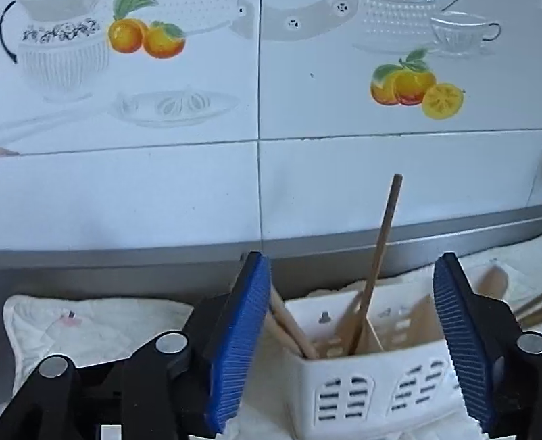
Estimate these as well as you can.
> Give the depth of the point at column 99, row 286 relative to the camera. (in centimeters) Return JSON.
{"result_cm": 40.3}
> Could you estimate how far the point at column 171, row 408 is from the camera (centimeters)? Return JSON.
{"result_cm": 6.9}
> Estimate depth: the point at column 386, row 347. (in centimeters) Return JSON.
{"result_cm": 34.9}
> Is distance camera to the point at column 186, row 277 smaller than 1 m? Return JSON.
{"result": true}
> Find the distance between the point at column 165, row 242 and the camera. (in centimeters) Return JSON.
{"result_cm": 41.2}
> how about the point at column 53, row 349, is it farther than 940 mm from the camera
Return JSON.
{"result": false}
